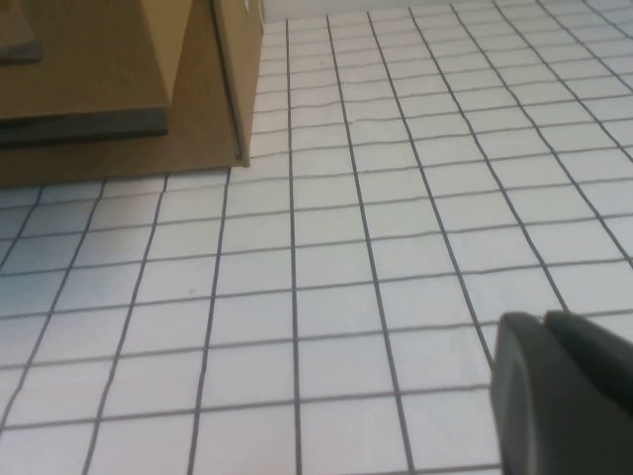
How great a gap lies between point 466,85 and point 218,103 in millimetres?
234

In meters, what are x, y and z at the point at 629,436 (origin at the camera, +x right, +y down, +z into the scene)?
(0.035, 0.021, 0.065)

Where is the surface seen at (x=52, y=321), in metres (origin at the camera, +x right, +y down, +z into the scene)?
(-0.147, 0.044, 0.347)

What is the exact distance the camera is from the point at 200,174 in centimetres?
45.7

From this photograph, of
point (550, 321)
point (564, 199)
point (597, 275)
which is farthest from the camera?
point (564, 199)

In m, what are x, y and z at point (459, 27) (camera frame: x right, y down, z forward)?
(0.161, -0.233, 0.646)

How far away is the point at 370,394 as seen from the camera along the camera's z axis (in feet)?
0.936

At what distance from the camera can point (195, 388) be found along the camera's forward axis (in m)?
0.298

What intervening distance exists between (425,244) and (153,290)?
0.548ft

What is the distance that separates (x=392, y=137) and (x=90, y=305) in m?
0.259

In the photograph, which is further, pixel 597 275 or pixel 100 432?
pixel 597 275

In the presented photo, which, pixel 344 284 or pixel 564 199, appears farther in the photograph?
pixel 564 199

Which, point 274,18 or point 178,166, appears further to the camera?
point 274,18

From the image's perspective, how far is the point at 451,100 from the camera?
1.686 ft

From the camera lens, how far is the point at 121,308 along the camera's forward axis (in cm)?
35.0

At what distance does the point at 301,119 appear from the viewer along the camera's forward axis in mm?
515

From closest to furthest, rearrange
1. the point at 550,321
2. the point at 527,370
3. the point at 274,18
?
1. the point at 527,370
2. the point at 550,321
3. the point at 274,18

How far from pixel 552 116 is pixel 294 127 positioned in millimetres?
206

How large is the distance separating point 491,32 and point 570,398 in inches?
24.31

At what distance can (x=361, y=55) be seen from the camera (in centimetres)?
61.0

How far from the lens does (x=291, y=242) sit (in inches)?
15.04

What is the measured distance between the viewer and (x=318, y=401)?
285mm
